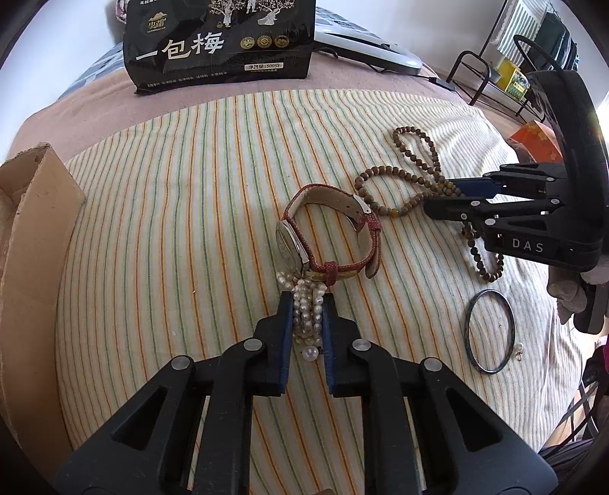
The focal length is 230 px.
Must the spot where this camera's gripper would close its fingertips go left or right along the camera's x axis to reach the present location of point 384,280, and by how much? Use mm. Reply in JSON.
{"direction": "right", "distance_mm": 49}

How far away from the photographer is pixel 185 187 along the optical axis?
14.6 cm

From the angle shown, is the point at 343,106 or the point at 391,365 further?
the point at 343,106

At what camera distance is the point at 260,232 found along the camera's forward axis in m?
0.139

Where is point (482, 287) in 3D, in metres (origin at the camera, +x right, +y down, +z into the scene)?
(0.140, 0.037, 0.145)

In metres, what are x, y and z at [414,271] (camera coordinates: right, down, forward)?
(0.072, 0.020, 0.142)

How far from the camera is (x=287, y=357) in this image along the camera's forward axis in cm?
7.7

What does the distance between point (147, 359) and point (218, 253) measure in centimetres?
7.6

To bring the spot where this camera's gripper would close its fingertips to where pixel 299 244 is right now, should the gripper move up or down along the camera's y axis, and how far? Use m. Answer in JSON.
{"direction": "up", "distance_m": 0.033}

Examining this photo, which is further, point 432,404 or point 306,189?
point 306,189

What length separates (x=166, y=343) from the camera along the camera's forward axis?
0.101 meters

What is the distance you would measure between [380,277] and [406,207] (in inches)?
2.38

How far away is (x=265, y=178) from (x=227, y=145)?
48mm

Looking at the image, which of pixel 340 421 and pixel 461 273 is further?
pixel 461 273

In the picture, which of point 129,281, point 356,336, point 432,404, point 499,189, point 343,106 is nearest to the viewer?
point 432,404

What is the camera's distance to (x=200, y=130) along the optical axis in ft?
0.570

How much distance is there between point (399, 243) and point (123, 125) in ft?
0.953

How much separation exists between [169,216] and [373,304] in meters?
0.139

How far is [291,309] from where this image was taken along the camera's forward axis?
0.105m

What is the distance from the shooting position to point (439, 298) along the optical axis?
5.33 inches

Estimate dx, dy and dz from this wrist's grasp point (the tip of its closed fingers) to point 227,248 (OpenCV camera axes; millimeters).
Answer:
(-45, -30, 1)

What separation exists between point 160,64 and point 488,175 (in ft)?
1.199

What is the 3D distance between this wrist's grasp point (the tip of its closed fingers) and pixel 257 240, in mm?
45

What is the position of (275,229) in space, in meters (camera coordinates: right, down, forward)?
(-0.018, -0.006, 0.141)

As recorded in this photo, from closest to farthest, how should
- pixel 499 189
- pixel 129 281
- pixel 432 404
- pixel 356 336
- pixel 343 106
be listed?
pixel 432 404
pixel 356 336
pixel 129 281
pixel 499 189
pixel 343 106

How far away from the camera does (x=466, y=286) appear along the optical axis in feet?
0.471

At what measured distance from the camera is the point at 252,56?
0.675 feet
